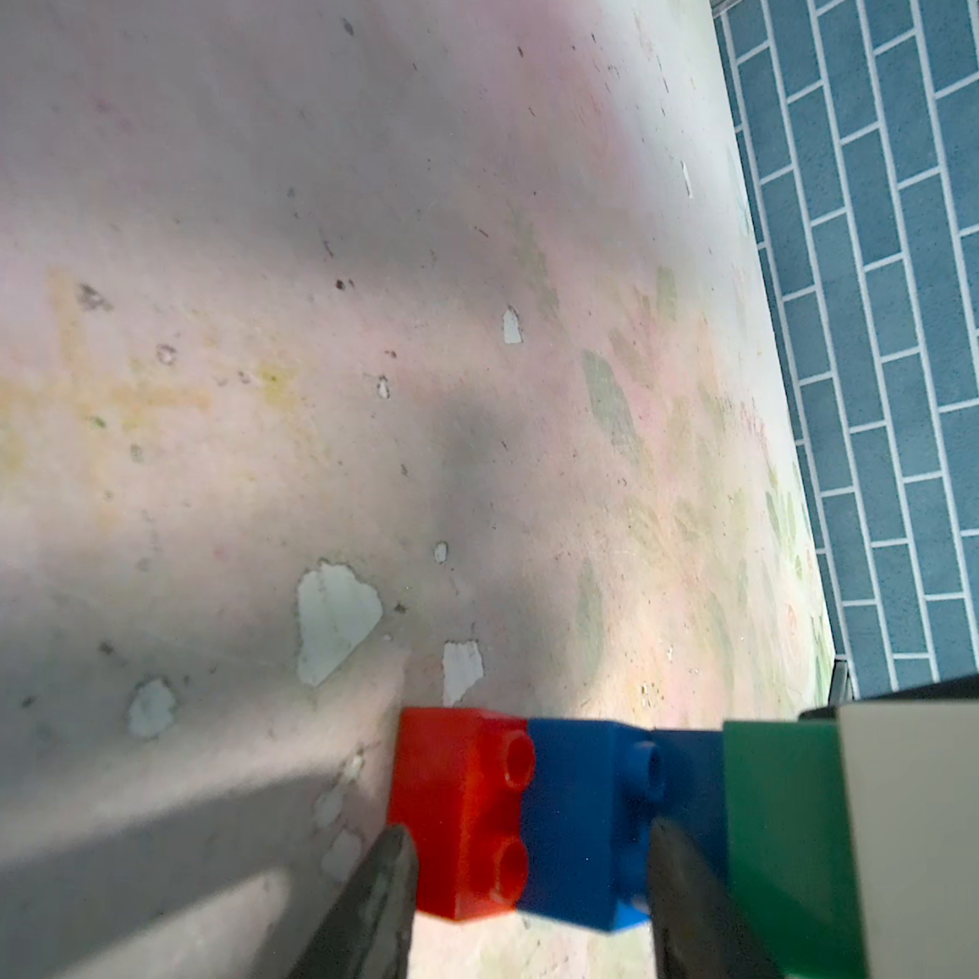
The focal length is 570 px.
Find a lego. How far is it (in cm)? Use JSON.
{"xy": [465, 755], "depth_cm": 9.4}
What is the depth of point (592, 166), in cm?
21.7
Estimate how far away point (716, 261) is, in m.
0.391
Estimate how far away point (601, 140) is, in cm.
22.9
